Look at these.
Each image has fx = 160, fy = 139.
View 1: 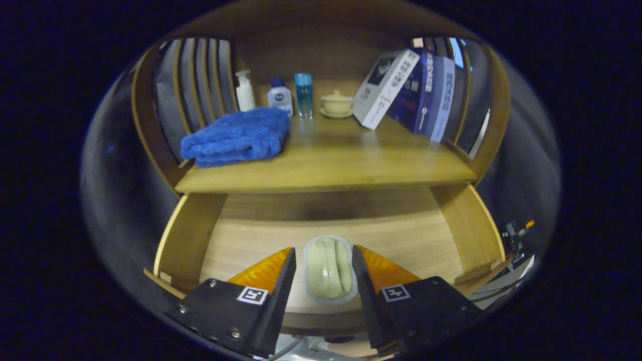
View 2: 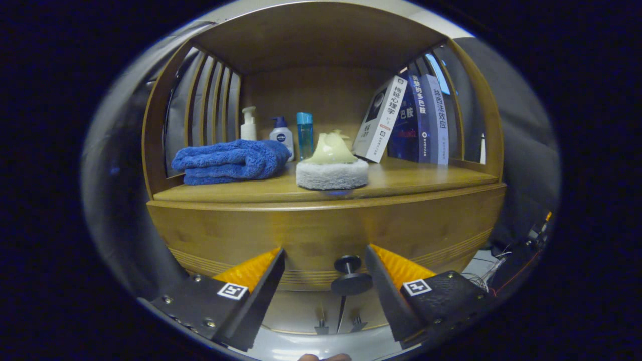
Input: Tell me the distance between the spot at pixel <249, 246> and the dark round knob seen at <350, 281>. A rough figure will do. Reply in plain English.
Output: I'd say 10 centimeters.
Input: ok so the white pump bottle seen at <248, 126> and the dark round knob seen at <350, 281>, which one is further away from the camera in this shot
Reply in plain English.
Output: The white pump bottle, I'd say.
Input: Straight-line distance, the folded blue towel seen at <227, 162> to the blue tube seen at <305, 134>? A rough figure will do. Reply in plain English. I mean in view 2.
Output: roughly 24 centimeters
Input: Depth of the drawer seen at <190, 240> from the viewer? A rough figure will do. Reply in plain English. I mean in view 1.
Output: Roughly 19 centimeters from the viewpoint.
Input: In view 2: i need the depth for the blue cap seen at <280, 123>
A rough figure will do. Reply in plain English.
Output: About 38 centimeters from the camera.
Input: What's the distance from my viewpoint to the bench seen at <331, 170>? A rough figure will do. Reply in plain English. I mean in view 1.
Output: Approximately 22 centimeters.
